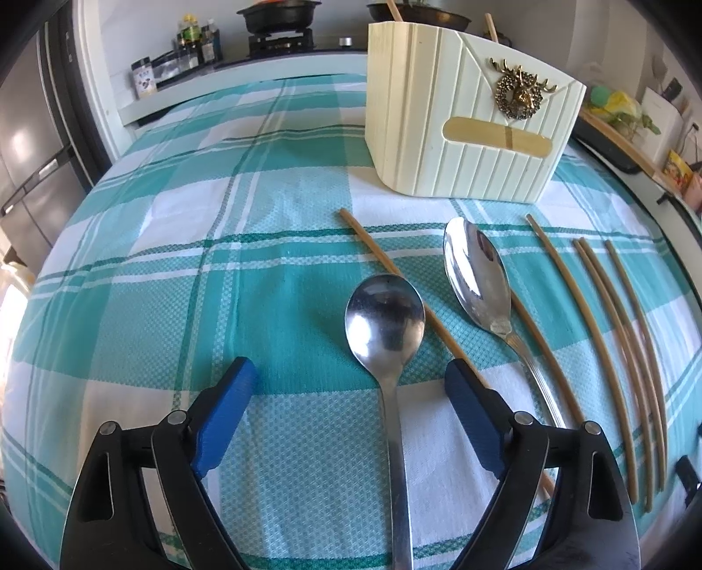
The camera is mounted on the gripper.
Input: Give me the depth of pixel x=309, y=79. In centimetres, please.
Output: 42.6
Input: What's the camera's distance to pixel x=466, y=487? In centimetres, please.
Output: 8.2
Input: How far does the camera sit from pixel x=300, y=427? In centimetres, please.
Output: 10.0
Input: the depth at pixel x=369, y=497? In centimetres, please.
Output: 8.3
